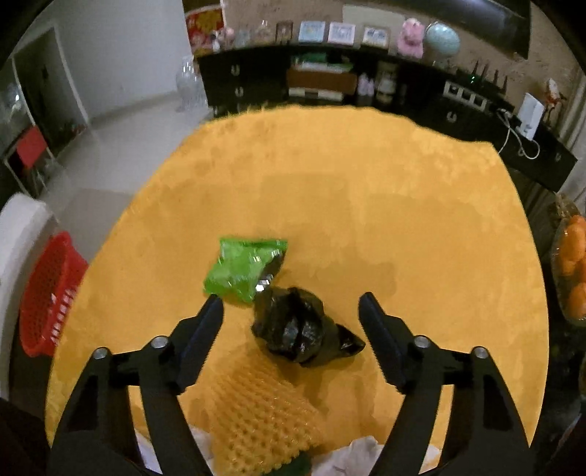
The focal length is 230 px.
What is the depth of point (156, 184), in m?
0.264
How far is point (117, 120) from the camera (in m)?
1.651
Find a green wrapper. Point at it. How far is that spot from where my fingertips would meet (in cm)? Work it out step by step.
Where the fingertips would meet: pixel (293, 303), depth ≈ 12.9 cm
Green wrapper: pixel (244, 269), depth ≈ 16.8 cm
Ahead = object depth − fingertip depth = 16.8 − 12.9 = 3.9 cm
Right of the fingertips ≈ -3.7 cm
Down from the fingertips ≈ -1.5 cm
Straight-line distance = √(ahead² + right² + down²) = √(3.9² + (-3.7)² + (-1.5)²) = 5.6 cm
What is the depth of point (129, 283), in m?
0.183
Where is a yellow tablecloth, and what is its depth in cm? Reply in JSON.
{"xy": [366, 201], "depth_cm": 22.5}
